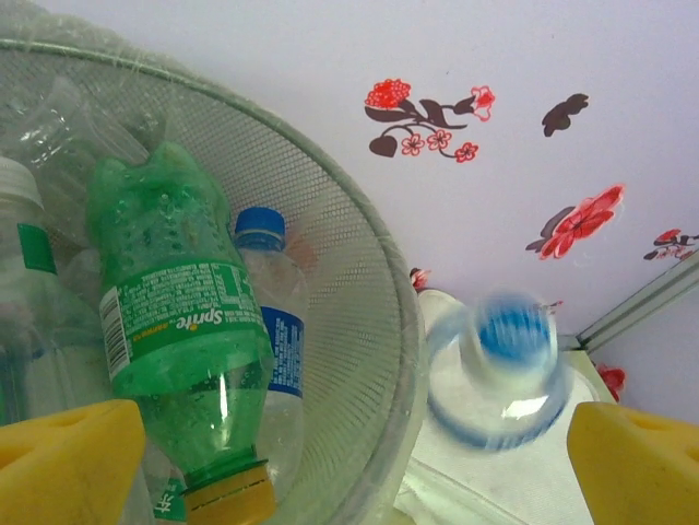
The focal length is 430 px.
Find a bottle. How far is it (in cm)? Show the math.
Position in the image: (190, 356)
Endpoints: (107, 354), (263, 321)
Apparent size = √((263 - 107)² + (354 - 321)²) = 159 px
Actual size ≈ 5.6 cm
Distance from the camera = focal length · actual size / apparent size = 430 · 5.6 / 159 = 15.1 cm
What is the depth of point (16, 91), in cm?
21.6
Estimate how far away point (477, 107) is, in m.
0.34
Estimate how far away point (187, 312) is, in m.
0.15
